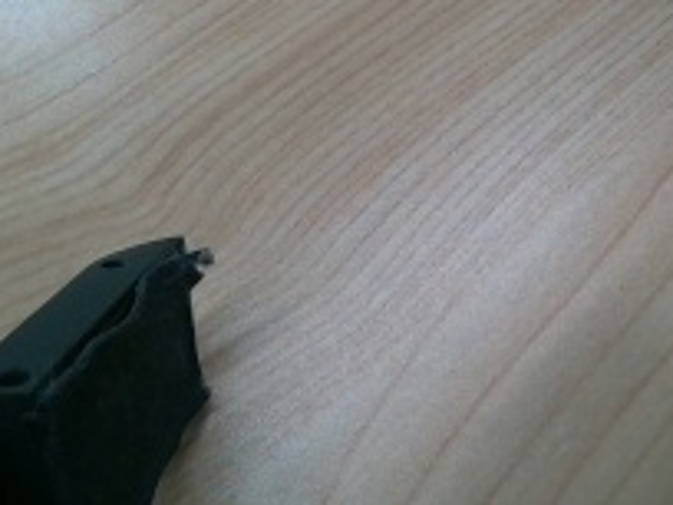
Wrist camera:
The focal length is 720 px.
| farther of the point at x=512, y=368 and the point at x=344, y=113 | the point at x=344, y=113 |
| farther of the point at x=202, y=298 and the point at x=503, y=8 | the point at x=503, y=8 |
| farther of the point at x=252, y=437 and the point at x=298, y=127 | the point at x=298, y=127 |
| est. distance the point at x=202, y=298 to the point at x=252, y=437 | 2.3 centimetres |
| 3D distance between the point at x=512, y=368 and the point at x=344, y=113 | 5.3 centimetres |
